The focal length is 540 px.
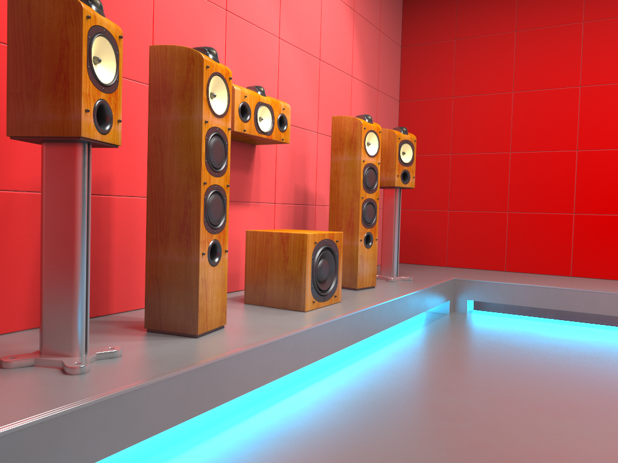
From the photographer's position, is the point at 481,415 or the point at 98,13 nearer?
the point at 98,13

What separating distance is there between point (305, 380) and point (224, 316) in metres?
0.47

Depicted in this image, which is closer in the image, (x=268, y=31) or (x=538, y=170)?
(x=268, y=31)

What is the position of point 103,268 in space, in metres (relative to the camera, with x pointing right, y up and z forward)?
(-0.85, -0.15, 2.21)

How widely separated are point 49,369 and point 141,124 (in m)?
1.22

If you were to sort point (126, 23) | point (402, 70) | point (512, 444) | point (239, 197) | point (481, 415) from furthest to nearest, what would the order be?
point (402, 70), point (239, 197), point (126, 23), point (481, 415), point (512, 444)

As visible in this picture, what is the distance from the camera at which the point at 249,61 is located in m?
2.99

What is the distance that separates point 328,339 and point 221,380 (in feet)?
2.29

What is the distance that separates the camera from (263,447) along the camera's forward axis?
161 centimetres

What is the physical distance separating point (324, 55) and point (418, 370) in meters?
2.28

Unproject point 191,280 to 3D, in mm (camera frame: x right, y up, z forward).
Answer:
(-417, -174, 1892)

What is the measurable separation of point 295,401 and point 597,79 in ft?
11.9

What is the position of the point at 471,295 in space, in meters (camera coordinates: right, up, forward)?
(1.17, -0.46, 3.86)

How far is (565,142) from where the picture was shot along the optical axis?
426 centimetres

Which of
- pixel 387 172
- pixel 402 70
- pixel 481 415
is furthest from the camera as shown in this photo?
pixel 402 70

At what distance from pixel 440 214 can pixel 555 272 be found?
3.45 feet

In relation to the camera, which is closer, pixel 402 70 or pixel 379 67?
pixel 379 67

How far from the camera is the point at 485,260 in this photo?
4.59 m

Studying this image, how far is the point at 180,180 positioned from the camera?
1897mm

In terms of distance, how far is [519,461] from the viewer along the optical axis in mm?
1560

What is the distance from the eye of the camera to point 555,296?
141 inches

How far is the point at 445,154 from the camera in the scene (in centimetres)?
475

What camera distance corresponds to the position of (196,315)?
1.89 metres
